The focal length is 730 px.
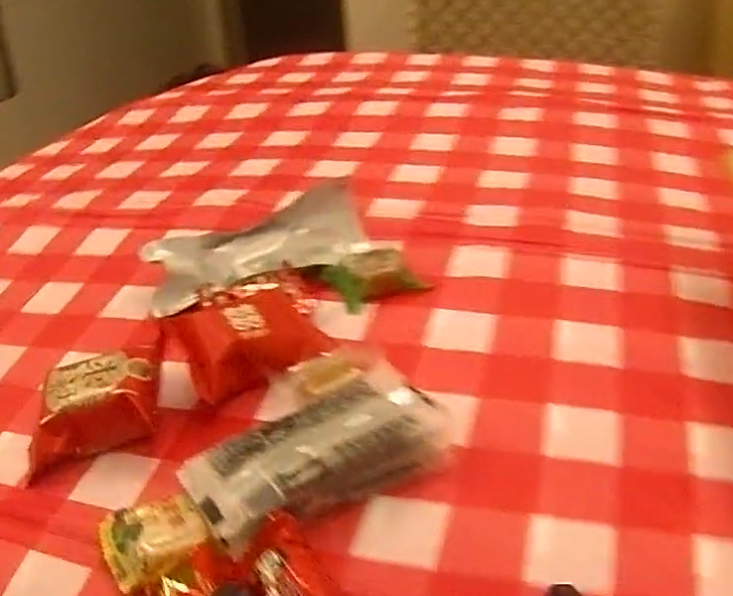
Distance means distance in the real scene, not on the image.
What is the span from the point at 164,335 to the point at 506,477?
146 millimetres

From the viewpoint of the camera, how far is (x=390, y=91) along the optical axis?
2.002ft

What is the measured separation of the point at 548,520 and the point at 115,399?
15.8cm

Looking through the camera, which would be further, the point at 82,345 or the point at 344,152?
the point at 344,152

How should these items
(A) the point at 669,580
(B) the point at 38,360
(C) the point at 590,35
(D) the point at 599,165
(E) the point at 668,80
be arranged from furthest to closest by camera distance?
1. (C) the point at 590,35
2. (E) the point at 668,80
3. (D) the point at 599,165
4. (B) the point at 38,360
5. (A) the point at 669,580

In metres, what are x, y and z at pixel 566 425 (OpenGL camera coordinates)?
(0.074, -0.046, -0.263)

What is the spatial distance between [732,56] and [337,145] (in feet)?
2.618

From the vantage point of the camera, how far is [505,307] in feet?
1.082

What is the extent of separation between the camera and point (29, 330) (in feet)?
1.161

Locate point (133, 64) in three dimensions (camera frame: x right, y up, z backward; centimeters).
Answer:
(-91.0, 94.6, -274.3)

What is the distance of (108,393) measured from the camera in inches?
10.17

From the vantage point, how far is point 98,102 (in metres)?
2.585

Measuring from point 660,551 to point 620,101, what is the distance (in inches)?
17.69

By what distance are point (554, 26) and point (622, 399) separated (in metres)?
1.052

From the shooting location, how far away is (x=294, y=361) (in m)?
0.295

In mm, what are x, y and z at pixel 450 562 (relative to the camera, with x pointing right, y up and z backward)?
(26, -80, -216)

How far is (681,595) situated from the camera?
0.642 feet

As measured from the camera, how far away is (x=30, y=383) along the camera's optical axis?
12.38 inches

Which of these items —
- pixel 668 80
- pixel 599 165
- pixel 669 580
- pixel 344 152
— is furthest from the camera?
pixel 668 80

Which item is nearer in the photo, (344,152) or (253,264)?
(253,264)

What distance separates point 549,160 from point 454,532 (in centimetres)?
30.8

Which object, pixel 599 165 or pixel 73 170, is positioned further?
pixel 73 170

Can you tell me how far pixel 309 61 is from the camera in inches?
28.37
